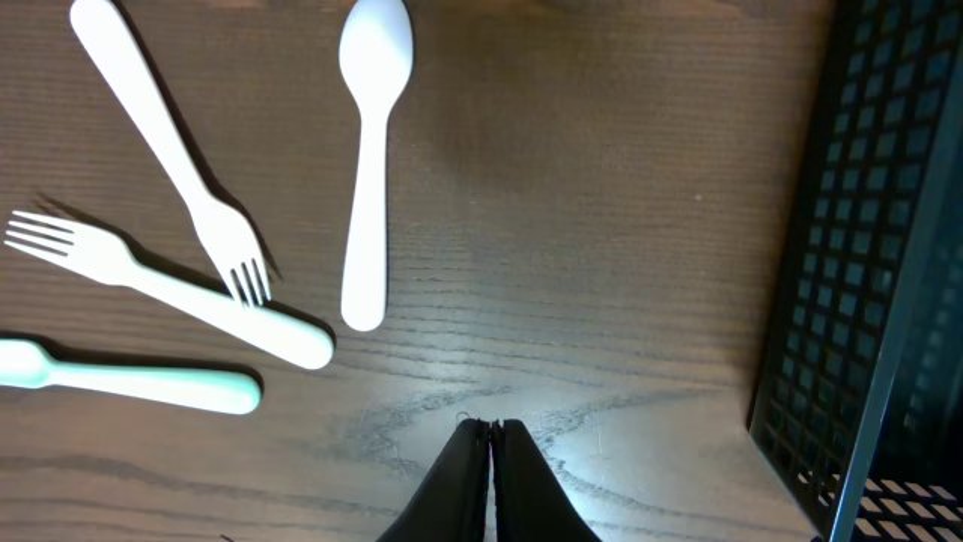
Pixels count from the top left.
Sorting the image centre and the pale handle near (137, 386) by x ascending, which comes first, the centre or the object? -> the object
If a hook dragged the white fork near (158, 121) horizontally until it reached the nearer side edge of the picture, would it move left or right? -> left
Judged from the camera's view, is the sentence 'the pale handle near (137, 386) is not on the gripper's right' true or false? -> true
